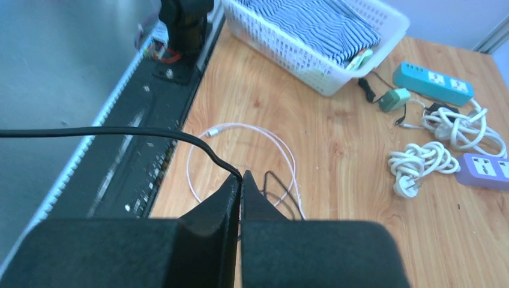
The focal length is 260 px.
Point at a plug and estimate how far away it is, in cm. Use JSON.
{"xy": [405, 187], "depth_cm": 38.9}
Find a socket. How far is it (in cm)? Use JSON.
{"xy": [483, 173], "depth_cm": 43.6}
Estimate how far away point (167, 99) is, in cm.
46.6
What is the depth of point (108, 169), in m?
0.38
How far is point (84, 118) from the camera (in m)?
0.42
